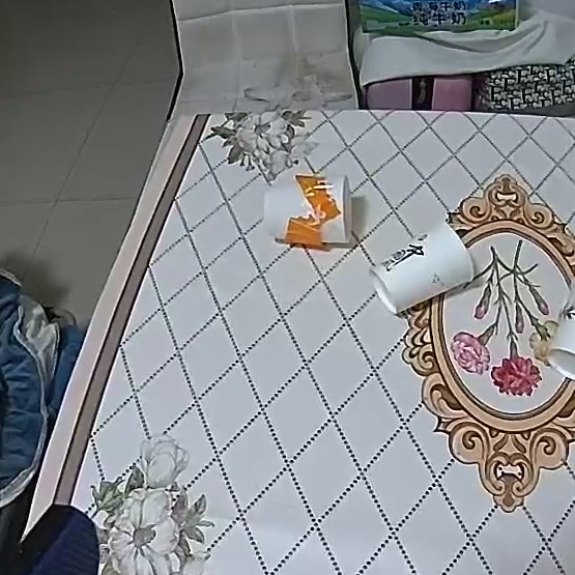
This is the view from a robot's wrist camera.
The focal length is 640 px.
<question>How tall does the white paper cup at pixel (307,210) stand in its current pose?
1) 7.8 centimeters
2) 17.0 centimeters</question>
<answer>1)</answer>
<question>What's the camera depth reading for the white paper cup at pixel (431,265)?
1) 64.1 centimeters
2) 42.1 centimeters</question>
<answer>1)</answer>
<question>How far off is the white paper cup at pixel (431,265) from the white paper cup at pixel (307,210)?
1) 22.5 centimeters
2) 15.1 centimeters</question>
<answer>2)</answer>
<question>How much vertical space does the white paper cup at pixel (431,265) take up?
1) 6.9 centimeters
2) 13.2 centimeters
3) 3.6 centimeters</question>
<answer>1)</answer>
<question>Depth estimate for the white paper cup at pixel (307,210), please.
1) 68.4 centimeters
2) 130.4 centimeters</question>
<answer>1)</answer>
